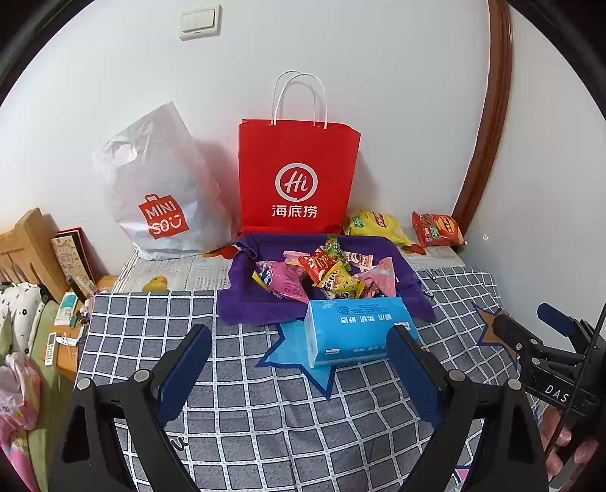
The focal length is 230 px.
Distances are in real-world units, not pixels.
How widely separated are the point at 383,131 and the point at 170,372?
0.607m

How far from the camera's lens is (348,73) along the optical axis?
37.7 cm

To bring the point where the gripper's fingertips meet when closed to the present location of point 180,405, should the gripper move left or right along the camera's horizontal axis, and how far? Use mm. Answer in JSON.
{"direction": "left", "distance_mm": 44}

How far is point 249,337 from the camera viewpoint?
1.107ft

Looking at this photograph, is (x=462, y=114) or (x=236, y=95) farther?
(x=462, y=114)

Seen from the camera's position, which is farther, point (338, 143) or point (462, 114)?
point (462, 114)

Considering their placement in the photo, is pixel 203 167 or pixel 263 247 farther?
pixel 263 247

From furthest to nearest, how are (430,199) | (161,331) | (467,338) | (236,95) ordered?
1. (430,199)
2. (236,95)
3. (467,338)
4. (161,331)

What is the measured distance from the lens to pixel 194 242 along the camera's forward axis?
0.451 m

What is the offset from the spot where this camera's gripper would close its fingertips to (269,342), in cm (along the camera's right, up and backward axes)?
(-4.4, -8.4, -20.2)

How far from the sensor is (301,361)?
31.5 centimetres

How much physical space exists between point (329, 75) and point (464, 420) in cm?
56.5

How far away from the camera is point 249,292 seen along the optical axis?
0.370 meters

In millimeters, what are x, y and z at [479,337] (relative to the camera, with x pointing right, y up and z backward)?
(361, -147, -345)

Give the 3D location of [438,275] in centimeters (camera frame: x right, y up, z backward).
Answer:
(33.0, -2.9, -48.2)

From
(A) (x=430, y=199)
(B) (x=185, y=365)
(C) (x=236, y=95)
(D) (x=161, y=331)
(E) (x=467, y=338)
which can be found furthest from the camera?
(A) (x=430, y=199)

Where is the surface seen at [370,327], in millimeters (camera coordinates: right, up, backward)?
(99, -88, -301)

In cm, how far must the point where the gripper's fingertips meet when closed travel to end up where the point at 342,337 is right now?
18.0

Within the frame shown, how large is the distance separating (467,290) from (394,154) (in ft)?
1.285

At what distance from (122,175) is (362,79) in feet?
1.739

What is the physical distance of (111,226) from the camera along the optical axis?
529 mm

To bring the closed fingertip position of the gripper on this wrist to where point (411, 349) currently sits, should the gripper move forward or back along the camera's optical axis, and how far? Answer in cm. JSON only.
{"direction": "back", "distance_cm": 4.7}

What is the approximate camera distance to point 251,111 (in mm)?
416

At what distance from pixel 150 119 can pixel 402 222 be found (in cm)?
70.0

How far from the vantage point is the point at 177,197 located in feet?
1.224

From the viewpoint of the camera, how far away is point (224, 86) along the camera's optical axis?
36.5 cm

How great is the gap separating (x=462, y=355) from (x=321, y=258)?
0.325 m
